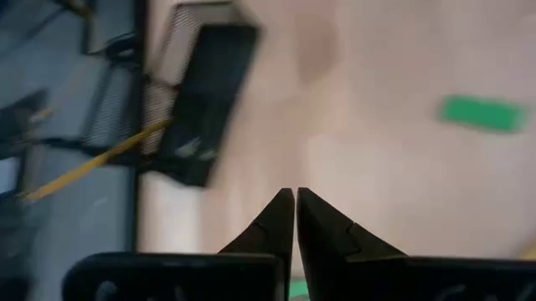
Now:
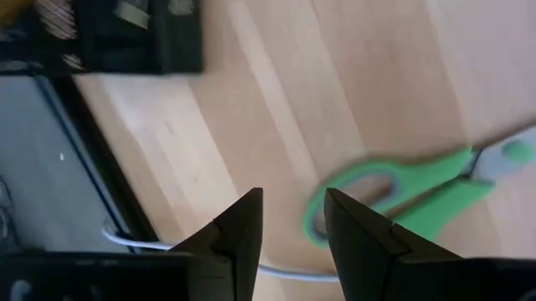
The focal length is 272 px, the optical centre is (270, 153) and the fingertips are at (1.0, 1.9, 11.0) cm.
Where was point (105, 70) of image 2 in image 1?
[159, 172]
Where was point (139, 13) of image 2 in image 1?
[188, 152]
